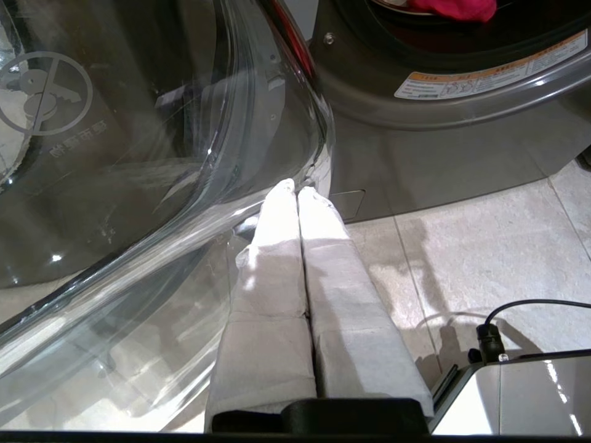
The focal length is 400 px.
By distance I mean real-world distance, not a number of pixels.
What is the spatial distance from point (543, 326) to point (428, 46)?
0.56 metres

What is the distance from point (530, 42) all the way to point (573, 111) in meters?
0.17

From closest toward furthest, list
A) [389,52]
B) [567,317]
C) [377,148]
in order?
1. [389,52]
2. [377,148]
3. [567,317]

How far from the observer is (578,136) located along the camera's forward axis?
2.328ft

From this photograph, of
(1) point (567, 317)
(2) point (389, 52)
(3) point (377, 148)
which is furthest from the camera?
(1) point (567, 317)

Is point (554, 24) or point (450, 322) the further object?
point (450, 322)

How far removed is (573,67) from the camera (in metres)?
0.54

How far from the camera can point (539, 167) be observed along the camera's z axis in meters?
0.79

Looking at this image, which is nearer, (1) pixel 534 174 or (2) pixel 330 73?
(2) pixel 330 73

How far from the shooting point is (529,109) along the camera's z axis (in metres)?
0.57

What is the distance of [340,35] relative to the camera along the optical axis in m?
0.41

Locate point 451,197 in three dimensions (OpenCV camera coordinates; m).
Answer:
(0.305, -0.047, 0.810)

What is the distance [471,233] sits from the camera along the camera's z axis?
32.84 inches

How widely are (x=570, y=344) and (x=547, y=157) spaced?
337 mm

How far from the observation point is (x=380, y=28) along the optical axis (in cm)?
41.0

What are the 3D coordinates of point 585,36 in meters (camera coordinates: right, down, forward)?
(0.355, -0.227, 0.519)

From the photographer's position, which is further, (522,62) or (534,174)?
(534,174)

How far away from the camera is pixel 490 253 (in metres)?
0.82

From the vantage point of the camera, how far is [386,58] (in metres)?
0.45

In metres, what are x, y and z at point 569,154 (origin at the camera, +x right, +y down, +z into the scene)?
(0.504, -0.125, 0.776)

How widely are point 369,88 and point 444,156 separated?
0.21m

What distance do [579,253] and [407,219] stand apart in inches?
13.12

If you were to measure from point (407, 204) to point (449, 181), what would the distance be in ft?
0.30
